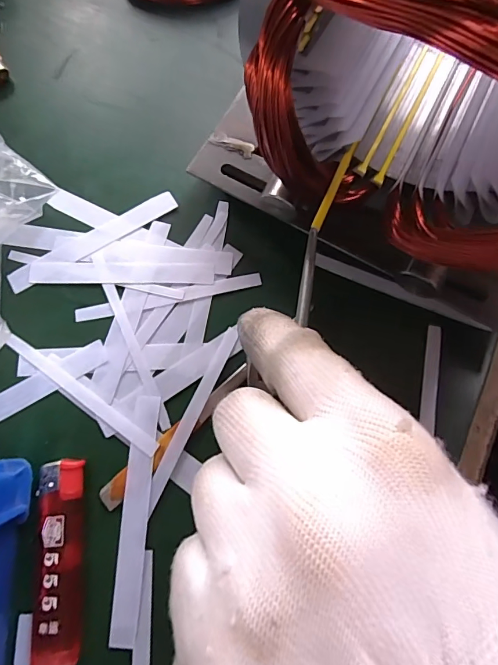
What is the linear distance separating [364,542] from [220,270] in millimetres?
178

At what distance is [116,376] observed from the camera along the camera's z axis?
0.24 metres

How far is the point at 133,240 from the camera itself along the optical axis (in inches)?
9.86

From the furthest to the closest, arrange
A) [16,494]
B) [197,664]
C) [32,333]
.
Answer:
[32,333]
[16,494]
[197,664]

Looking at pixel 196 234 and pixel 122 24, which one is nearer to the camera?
pixel 196 234

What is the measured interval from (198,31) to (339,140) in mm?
198

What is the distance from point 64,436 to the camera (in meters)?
0.23

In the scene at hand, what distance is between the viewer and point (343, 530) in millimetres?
97

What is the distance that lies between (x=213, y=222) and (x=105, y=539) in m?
0.18

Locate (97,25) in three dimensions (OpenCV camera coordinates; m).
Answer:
(-0.117, -0.235, 0.284)

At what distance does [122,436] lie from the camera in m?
0.23

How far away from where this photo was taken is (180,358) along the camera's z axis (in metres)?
0.24

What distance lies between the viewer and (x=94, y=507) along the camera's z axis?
8.79 inches

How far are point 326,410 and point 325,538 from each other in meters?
0.03

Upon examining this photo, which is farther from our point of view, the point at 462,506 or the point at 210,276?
the point at 210,276

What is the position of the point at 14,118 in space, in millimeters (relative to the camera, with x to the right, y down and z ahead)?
(-162, -147, 262)

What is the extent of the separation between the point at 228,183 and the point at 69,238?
0.10m

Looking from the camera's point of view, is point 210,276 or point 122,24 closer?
point 210,276

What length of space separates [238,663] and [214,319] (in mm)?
168

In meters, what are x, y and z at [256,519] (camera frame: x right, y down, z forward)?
(0.001, 0.041, 0.106)

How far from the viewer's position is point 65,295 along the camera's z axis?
0.24 m

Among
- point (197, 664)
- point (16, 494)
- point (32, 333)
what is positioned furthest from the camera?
point (32, 333)

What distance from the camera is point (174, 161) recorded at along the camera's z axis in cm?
26.2
